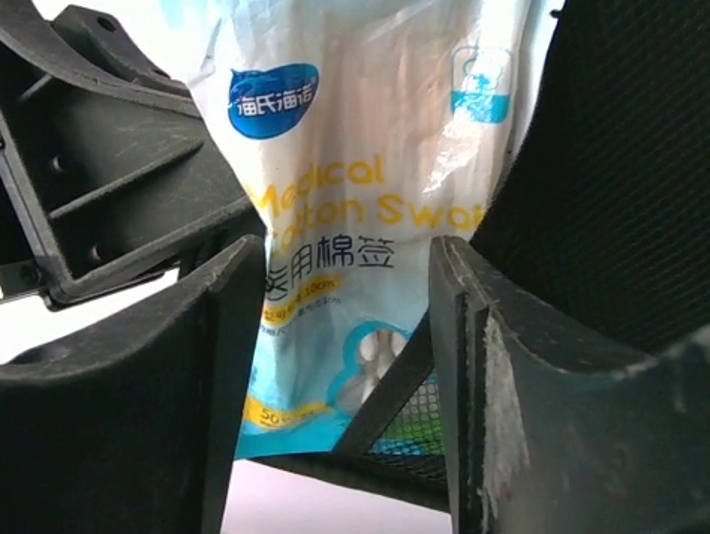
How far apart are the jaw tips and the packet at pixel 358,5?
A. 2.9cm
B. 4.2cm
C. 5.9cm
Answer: C
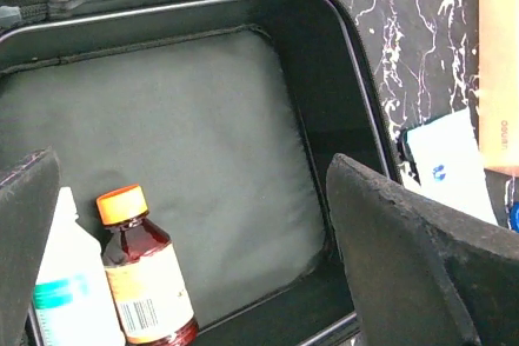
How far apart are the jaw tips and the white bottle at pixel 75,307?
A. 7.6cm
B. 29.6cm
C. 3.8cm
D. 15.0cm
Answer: D
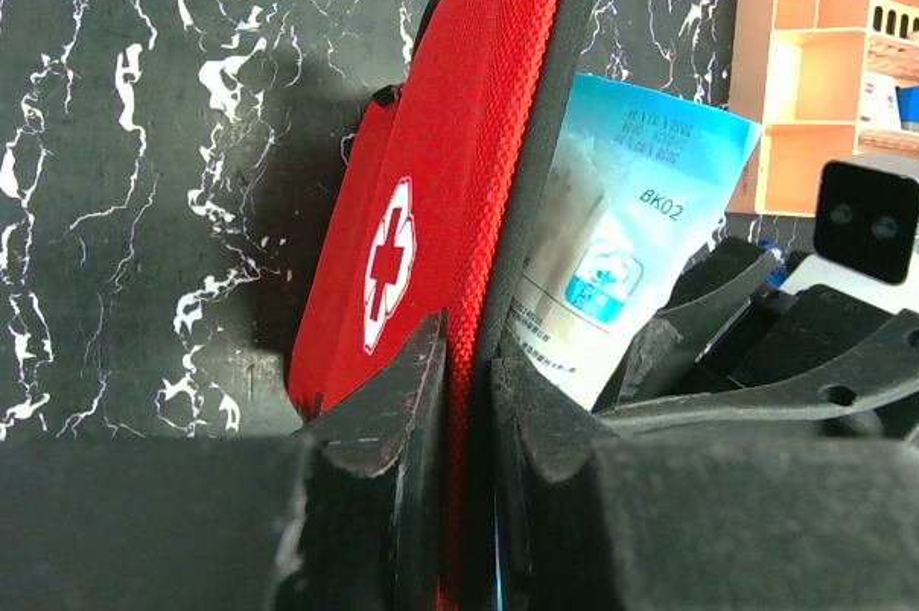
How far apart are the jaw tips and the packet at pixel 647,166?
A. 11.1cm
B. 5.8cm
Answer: B
